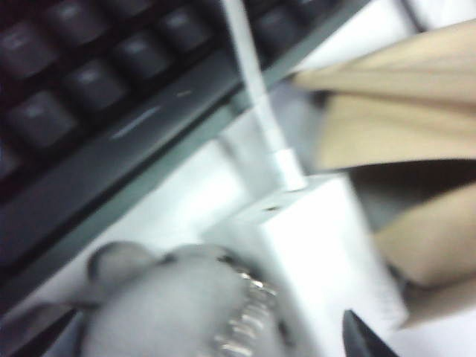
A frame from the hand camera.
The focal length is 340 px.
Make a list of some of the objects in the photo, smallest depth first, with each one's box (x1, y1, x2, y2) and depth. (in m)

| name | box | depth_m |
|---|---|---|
| black keyboard | [0, 0, 345, 291] | 0.105 |
| brown paper bag | [294, 21, 476, 315] | 0.117 |
| white power adapter | [205, 174, 407, 357] | 0.124 |
| white cable | [222, 0, 307, 191] | 0.134 |

